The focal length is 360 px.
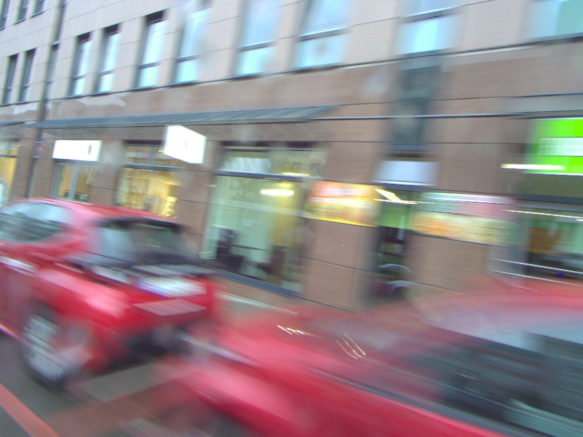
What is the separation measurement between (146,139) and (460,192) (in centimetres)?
731

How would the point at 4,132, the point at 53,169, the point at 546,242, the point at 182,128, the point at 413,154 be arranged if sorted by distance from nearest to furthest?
the point at 413,154
the point at 182,128
the point at 546,242
the point at 53,169
the point at 4,132

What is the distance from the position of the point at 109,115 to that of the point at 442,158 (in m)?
8.85

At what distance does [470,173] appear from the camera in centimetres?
507

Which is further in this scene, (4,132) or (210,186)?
(4,132)

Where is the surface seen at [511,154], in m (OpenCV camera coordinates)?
(2.88, -0.80, 4.85)

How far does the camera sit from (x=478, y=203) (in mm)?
4989

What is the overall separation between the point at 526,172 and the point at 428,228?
245 centimetres

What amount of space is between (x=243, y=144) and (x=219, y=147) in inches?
26.3

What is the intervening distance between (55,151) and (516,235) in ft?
41.9

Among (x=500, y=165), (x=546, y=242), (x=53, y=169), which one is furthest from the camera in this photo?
(x=53, y=169)

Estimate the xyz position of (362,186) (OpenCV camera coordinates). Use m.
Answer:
(1.15, -0.49, 5.86)

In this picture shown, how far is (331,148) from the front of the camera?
6.23 m

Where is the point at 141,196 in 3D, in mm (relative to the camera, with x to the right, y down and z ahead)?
(-8802, -1228, 20882)

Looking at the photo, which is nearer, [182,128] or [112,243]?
[112,243]

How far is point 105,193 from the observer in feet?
31.6

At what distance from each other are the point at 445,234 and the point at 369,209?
3.84ft

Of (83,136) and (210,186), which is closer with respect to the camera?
(210,186)

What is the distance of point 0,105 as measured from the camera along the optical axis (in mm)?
14186

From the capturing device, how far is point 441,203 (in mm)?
5196

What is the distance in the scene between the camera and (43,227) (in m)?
3.45

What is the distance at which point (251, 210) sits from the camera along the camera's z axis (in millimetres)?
8955

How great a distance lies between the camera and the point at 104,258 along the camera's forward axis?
2.90m
